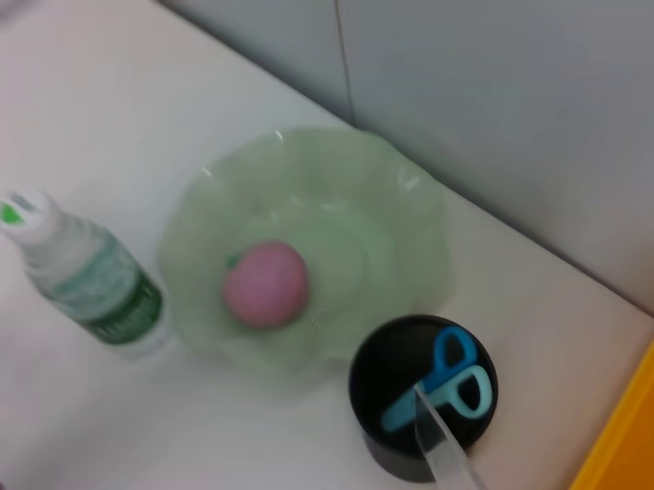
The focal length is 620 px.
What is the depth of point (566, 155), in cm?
40.8
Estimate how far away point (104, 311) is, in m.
0.416
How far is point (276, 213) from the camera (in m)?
0.525
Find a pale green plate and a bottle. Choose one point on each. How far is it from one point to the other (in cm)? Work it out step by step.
Pale green plate: at (334, 193), depth ≈ 52.3 cm
Bottle: at (78, 265), depth ≈ 38.7 cm
Difference across the image ≈ 16.9 cm
Depth difference = 52.3 - 38.7 = 13.6 cm
Total distance = √(difference across the image² + depth difference²) = √(16.9² + 13.6²) = 21.7 cm
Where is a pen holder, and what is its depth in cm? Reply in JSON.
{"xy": [393, 357], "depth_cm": 38.6}
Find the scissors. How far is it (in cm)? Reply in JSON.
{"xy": [441, 383], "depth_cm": 36.4}
